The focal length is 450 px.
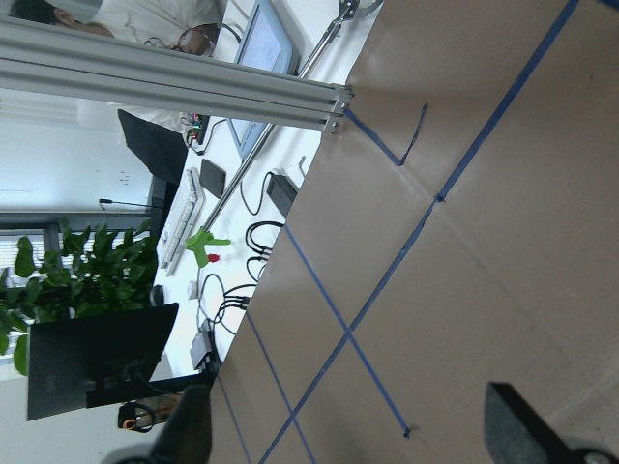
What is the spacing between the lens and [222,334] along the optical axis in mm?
1266

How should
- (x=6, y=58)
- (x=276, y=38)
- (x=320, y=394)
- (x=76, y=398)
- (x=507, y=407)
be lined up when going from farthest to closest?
1. (x=76, y=398)
2. (x=276, y=38)
3. (x=320, y=394)
4. (x=6, y=58)
5. (x=507, y=407)

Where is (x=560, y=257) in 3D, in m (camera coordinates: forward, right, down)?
(0.411, 0.228, 0.023)

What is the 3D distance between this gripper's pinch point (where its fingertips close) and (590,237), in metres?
0.326

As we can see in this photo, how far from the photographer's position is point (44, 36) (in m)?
0.435

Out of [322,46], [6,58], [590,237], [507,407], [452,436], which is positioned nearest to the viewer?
[507,407]

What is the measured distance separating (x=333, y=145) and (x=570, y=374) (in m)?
0.454

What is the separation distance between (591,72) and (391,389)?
0.471m

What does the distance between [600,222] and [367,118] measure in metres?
0.342

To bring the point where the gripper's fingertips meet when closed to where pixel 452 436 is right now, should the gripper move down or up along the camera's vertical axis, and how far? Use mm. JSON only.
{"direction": "down", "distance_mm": 195}

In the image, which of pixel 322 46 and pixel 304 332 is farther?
pixel 304 332

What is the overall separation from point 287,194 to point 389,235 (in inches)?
12.64

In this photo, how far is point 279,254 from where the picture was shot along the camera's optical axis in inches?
36.93

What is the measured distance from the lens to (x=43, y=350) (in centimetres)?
101.9

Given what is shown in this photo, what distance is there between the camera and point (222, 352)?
1286 millimetres

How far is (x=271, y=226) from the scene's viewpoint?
3.236ft

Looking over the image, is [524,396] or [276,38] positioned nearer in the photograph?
[524,396]

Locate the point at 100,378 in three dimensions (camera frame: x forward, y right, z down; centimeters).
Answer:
(113.2, -53.3, 37.0)

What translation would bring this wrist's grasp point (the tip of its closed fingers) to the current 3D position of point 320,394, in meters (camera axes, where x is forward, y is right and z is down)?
(0.679, 0.005, 0.246)

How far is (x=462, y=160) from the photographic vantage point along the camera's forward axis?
0.497 meters

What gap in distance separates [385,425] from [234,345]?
1.798 ft

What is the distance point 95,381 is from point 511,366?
1.030 meters

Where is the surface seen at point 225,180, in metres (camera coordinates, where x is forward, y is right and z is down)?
(1.194, -0.227, -0.138)

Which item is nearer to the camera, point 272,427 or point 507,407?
point 507,407

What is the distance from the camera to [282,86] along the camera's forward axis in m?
0.581

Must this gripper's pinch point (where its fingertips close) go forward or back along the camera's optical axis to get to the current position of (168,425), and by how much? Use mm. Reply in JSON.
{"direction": "back", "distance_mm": 39}

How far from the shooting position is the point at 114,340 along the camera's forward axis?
1.093 m
